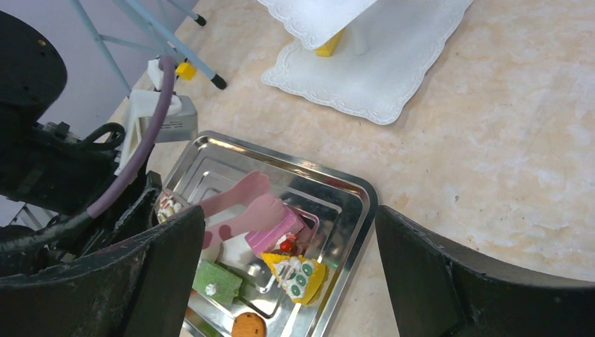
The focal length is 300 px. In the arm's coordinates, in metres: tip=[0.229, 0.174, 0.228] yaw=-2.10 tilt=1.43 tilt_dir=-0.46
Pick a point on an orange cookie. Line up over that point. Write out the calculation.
Orange cookie: at (248, 323)
Where the gripper would land: (372, 287)
Offset right in the image ≈ -0.145 m
Offset up in the image ≈ -0.030 m
Image right, in the arm's axes = (cos(yaw), sin(yaw)) = (cos(-2.10), sin(-2.10)) = (-0.505, -0.863)
Image up, in the arm's axes = (-sin(yaw), cos(yaw)) = (0.863, -0.505)
Move = offset right × image right + offset up × image up = -0.145 × (-0.505, -0.863) + (-0.030) × (0.863, -0.505) = (0.047, 0.140) m
Target = tip + move = (0.229, 0.174) + (0.047, 0.140) = (0.276, 0.314) m
Length of the move = √(0.047² + 0.140²) = 0.148 m
Lined up before moving (within 0.02 m)? 0.148 ≥ 0.02, so no
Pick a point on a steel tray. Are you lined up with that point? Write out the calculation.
Steel tray: at (333, 199)
Where the gripper would land: (372, 287)
Offset right in the image ≈ -0.034 m
Offset up in the image ≈ 0.106 m
Image right, in the arm's axes = (cos(yaw), sin(yaw)) = (cos(-2.10), sin(-2.10)) = (-0.505, -0.863)
Image up, in the arm's axes = (-sin(yaw), cos(yaw)) = (0.863, -0.505)
Move = offset right × image right + offset up × image up = -0.034 × (-0.505, -0.863) + 0.106 × (0.863, -0.505) = (0.109, -0.024) m
Target = tip + move = (0.229, 0.174) + (0.109, -0.024) = (0.338, 0.150) m
Length of the move = √(0.109² + (-0.024)²) = 0.112 m
Lined up (within 0.02 m)? 0.112 ≥ 0.02, so no
